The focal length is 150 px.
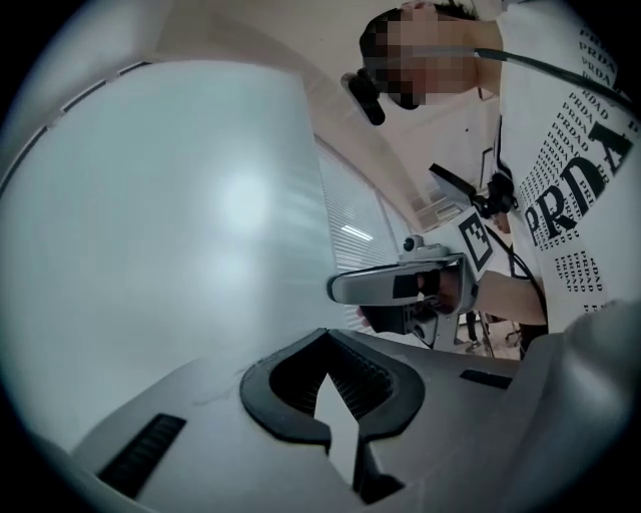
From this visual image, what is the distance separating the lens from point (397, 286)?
11.9 centimetres

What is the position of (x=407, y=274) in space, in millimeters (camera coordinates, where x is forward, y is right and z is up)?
(117, 73, -16)

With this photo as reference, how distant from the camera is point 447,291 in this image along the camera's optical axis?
0.398 ft

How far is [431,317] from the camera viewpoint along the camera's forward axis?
0.14m

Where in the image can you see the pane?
(181,251)

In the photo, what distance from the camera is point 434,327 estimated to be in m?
0.13

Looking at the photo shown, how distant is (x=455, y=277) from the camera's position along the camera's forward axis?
4.54 inches

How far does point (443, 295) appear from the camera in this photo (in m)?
0.12

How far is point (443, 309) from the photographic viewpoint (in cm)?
12.7

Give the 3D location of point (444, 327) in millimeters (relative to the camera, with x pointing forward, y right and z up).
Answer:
(126, 131, -76)

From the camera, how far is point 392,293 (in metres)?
0.12
